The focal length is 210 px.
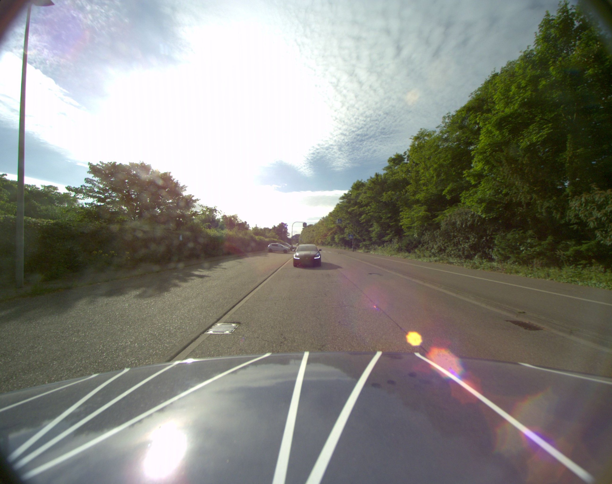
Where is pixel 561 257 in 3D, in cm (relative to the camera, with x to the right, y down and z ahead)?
(1067, 56, 901)

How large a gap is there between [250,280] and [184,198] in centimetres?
2158

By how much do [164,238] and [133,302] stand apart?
858 cm

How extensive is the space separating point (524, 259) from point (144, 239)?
1870cm

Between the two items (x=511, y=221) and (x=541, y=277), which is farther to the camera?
(x=511, y=221)

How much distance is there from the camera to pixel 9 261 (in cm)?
644

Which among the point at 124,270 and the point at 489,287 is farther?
the point at 124,270

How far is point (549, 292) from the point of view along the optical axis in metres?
7.60

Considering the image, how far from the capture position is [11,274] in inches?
259

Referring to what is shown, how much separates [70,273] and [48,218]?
85.6 feet

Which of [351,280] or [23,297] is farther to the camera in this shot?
[351,280]

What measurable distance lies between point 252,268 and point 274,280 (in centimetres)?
442

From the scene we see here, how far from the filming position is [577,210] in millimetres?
7250

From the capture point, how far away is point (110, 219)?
943 inches

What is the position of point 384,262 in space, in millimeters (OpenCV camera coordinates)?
(7166, 1698, 19844)

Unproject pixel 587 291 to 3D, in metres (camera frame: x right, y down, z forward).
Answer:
(9.31, 1.57, 7.13)

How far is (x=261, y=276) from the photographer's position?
432 inches

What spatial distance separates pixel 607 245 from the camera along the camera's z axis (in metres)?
7.94

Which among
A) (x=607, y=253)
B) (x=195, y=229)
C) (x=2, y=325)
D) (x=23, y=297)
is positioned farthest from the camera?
(x=195, y=229)

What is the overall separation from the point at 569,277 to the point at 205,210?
117ft

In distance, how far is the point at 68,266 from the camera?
26.5 feet

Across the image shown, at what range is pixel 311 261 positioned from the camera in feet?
49.3

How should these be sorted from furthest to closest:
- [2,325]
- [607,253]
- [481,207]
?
[481,207], [607,253], [2,325]
